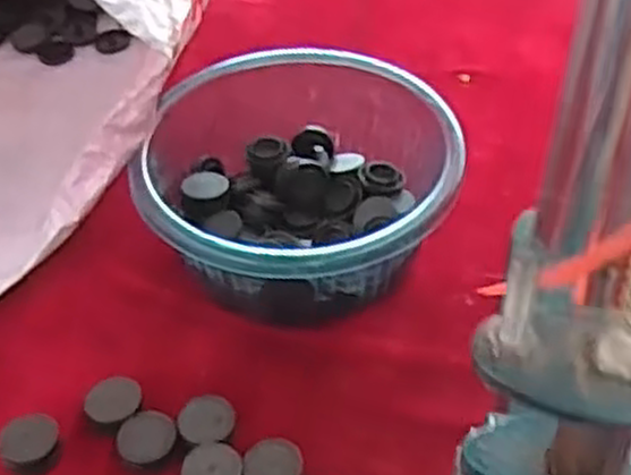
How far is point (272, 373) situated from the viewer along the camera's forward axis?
57.6 centimetres

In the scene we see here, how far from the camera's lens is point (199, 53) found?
813 mm

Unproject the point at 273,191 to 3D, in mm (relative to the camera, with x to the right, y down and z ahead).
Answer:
(-31, -34, 658)

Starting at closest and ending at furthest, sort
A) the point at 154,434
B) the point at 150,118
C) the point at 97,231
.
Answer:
the point at 154,434, the point at 150,118, the point at 97,231

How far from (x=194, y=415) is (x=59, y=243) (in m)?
0.151

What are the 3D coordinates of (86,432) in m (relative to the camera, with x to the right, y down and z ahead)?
(-0.135, 0.115, 0.525)

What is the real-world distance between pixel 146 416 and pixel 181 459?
3.7 cm

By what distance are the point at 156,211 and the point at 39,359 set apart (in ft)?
0.407

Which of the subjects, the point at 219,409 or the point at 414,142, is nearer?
the point at 219,409

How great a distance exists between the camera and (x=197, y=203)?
63.3 centimetres

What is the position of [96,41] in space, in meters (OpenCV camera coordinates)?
(-0.201, -0.180, 0.828)

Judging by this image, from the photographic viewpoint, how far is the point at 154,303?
602mm

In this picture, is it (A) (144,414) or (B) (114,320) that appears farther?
(B) (114,320)

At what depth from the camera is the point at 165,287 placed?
0.611m

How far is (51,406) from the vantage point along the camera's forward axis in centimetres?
54.6

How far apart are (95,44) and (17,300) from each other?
31.6cm

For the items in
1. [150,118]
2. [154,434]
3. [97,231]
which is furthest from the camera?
[97,231]

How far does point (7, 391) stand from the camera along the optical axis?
555 millimetres

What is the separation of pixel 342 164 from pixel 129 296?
187mm

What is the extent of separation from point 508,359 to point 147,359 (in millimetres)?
379

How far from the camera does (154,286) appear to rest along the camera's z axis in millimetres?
610

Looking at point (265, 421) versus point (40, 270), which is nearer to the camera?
point (265, 421)

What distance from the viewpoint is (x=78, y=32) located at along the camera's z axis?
831mm
